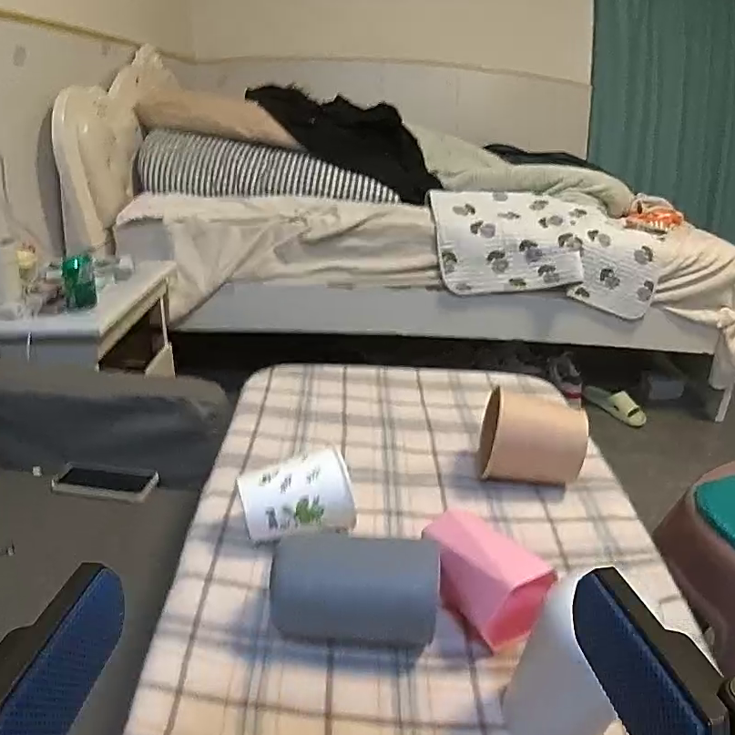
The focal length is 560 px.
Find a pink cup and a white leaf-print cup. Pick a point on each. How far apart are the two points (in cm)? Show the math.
Pink cup: at (486, 577), depth ≈ 32.8 cm
White leaf-print cup: at (297, 495), depth ≈ 40.3 cm
Gap across the image ≈ 12.9 cm
Depth gap = 40.3 − 32.8 = 7.5 cm
Distance = √(gap across the image² + depth gap²) = √(12.9² + 7.5²) = 14.9 cm
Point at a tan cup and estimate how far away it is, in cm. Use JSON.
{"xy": [532, 438], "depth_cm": 46.5}
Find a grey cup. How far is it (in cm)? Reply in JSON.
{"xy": [354, 588], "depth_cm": 31.4}
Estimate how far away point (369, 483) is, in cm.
50.2
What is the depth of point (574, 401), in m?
1.66
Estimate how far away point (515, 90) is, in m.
2.44
